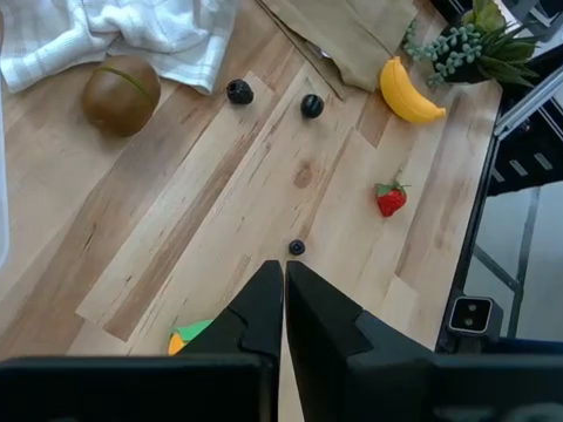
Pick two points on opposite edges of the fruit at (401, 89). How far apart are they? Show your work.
Real span ≈ 9.1 cm
Edges: (382, 68), (429, 121)
Span in the image = sqrt((429 - 382)^2 + (121 - 68)^2) = 71 px
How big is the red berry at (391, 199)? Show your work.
Real span ≈ 3.4 cm
Edges: (391, 185), (391, 215)
Span in the image = 215 - 185 = 30 px
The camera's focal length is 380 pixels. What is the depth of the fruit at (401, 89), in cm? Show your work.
Distance from the camera = focal length * real span / span in the image = 380 * 9.1 / 71 = 48.7 cm
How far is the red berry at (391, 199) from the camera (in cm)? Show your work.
Distance from the camera = focal length * real span / span in the image = 380 * 3.4 / 30 = 43.1 cm
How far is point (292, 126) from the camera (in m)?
0.411
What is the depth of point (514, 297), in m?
2.246
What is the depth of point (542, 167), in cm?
73.8
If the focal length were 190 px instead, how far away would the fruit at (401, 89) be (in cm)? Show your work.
Distance from the camera = focal length * real span / span in the image = 190 * 9.1 / 71 = 24.4 cm
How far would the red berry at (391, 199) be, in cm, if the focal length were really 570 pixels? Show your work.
Distance from the camera = focal length * real span / span in the image = 570 * 3.4 / 30 = 64.6 cm
